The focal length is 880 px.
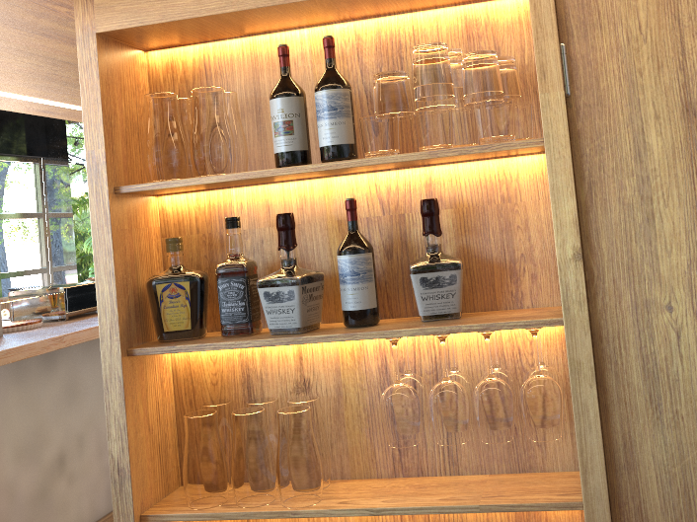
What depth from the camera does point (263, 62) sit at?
7.21ft

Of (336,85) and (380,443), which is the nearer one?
(336,85)

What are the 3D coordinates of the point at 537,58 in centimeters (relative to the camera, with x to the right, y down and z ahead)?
(40, -42, 179)

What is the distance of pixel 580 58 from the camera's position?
1.79 metres

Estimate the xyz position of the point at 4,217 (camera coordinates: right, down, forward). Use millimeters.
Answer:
(-4073, -530, 10616)

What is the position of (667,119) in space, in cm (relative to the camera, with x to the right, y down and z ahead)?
(66, -29, 175)

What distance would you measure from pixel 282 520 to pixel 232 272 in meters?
0.64

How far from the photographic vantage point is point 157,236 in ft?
7.49

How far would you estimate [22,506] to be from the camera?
4178 mm

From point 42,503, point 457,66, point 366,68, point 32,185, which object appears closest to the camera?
point 457,66

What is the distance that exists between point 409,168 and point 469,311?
1.22 ft

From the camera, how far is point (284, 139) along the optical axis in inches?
79.5

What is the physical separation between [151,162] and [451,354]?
83 cm

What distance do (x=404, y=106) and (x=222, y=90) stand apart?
443 millimetres

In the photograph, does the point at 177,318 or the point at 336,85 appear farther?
the point at 177,318

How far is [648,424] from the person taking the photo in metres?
1.81

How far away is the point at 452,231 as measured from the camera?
2101 mm

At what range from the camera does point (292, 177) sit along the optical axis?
2084mm

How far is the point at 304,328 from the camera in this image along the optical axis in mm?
2033

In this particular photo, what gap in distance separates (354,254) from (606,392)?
0.62m

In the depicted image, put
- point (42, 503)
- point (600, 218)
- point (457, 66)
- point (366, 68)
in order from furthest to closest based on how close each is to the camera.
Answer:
1. point (42, 503)
2. point (366, 68)
3. point (457, 66)
4. point (600, 218)

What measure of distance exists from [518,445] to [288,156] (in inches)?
34.1

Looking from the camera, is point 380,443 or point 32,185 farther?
point 32,185
